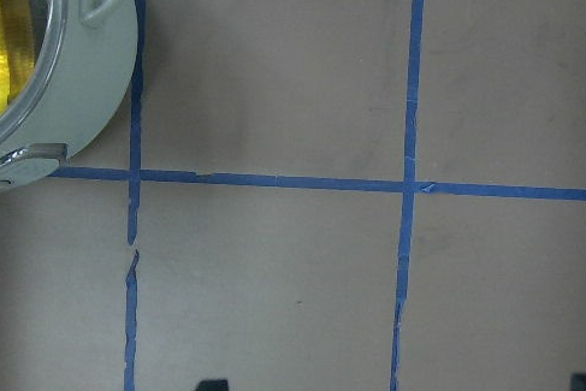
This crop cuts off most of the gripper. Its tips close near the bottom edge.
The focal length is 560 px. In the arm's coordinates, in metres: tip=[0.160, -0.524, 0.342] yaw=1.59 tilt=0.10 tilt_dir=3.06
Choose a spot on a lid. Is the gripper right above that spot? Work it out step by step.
Lid: pixel (9, 12)
Spot straight below the gripper: (369, 249)
Error right in the picture ≈ -0.277 m
Error up in the picture ≈ 0.199 m
Picture right, in the arm's axes = (cos(yaw), sin(yaw)) = (cos(1.59), sin(1.59)) = (-0.019, 1.000)
Picture up, in the arm's axes = (-sin(yaw), cos(yaw)) = (-1.000, -0.019)
Move = error right × picture right + error up × picture up = -0.277 × (-0.019, 1.000) + 0.199 × (-1.000, -0.019) = (-0.194, -0.281) m
Goal = tip + move = (0.160, -0.524) + (-0.194, -0.281) = (-0.034, -0.805) m
Distance to move = √((-0.194)² + (-0.281)²) = 0.341 m
Lined up (within 0.02 m)? 0.341 ≥ 0.02, so no
